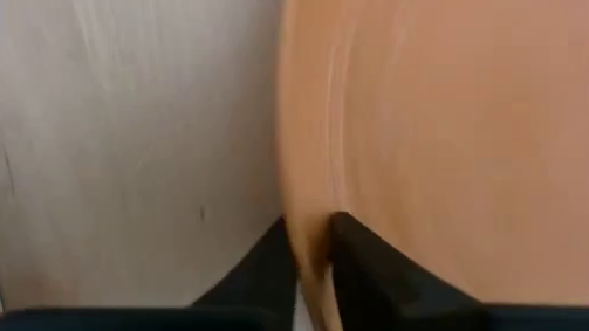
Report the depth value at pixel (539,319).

3.7 centimeters

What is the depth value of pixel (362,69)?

10.8 centimeters

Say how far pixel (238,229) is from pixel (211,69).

4.7 centimeters

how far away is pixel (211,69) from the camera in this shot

10.6 centimeters

